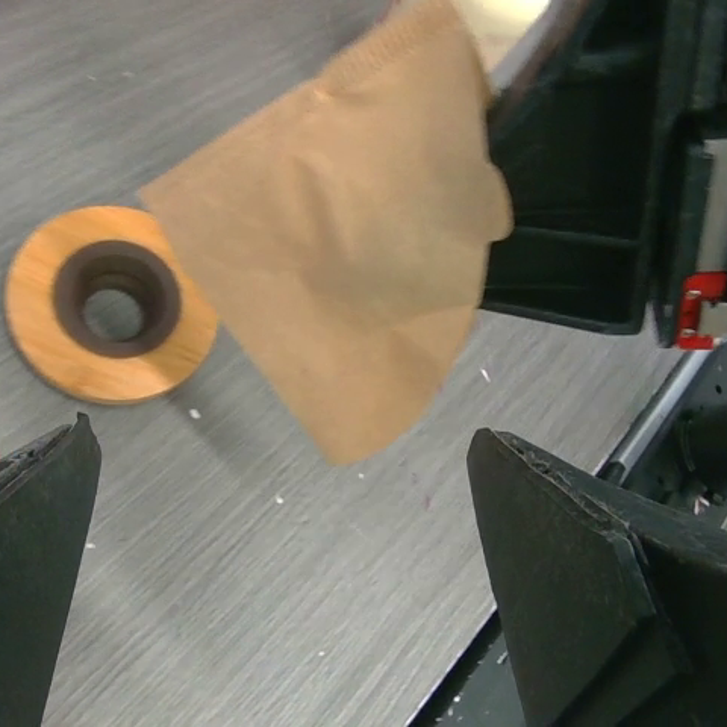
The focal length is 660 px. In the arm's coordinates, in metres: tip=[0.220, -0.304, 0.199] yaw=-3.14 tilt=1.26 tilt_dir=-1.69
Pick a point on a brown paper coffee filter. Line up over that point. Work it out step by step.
Brown paper coffee filter: at (335, 212)
Where the gripper would land: (157, 534)
Offset right in the picture ≈ 0.010 m
Offset up in the picture ≈ 0.060 m
Picture right, in the arm's axes = (cos(yaw), sin(yaw)) = (cos(-3.14), sin(-3.14)) = (-1.000, -0.002)
Picture up, in the arm's axes = (-sin(yaw), cos(yaw)) = (0.002, -1.000)
Move = offset right · picture right + offset up · picture up = 0.010 · (-1.000, -0.002) + 0.060 · (0.002, -1.000) = (-0.010, -0.060) m
Target = tip + move = (0.220, -0.304) + (-0.010, -0.060) = (0.210, -0.364) m
Distance to move = √((-0.010)² + (-0.060)²) = 0.061 m
Lined up before moving (within 0.02 m)? 0.061 ≥ 0.02, so no
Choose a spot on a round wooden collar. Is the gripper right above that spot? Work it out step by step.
Round wooden collar: at (99, 250)
Where the gripper would land: (157, 534)
Offset right in the picture ≈ -0.043 m
Offset up in the picture ≈ 0.129 m
Picture right, in the arm's axes = (cos(yaw), sin(yaw)) = (cos(-3.14), sin(-3.14)) = (-1.000, -0.002)
Picture up, in the arm's axes = (-sin(yaw), cos(yaw)) = (0.002, -1.000)
Move = offset right · picture right + offset up · picture up = -0.043 · (-1.000, -0.002) + 0.129 · (0.002, -1.000) = (0.043, -0.129) m
Target = tip + move = (0.220, -0.304) + (0.043, -0.129) = (0.263, -0.433) m
Distance to move = √(0.043² + (-0.129)²) = 0.136 m
Lined up (within 0.02 m)? 0.136 ≥ 0.02, so no
